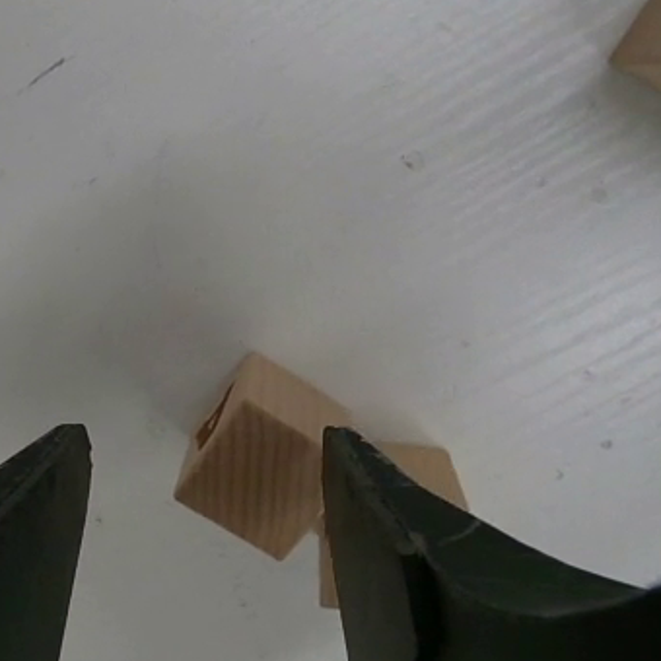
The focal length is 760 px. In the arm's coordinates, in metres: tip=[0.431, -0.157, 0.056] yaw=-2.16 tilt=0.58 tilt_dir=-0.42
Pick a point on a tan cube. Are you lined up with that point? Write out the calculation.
Tan cube: pixel (251, 479)
Where the gripper would land: (212, 403)
Gap right in the picture: about 0.010 m
Gap up in the picture: about -0.014 m
Picture right, in the arm's axes = (cos(yaw), sin(yaw)) = (cos(-2.16), sin(-2.16)) = (-0.556, -0.831)
Picture up, in the arm's axes = (-sin(yaw), cos(yaw)) = (0.831, -0.556)
Move = gap right * picture right + gap up * picture up = 0.010 * (-0.556, -0.831) + (-0.014) * (0.831, -0.556) = (-0.017, -0.001) m
New position = tip + move = (0.431, -0.157) + (-0.017, -0.001) = (0.414, -0.158) m
Length of the move = sqrt((-0.017)^2 + (-0.001)^2) = 0.017 m
Lined up (within 0.02 m)? 0.017 < 0.02, so yes
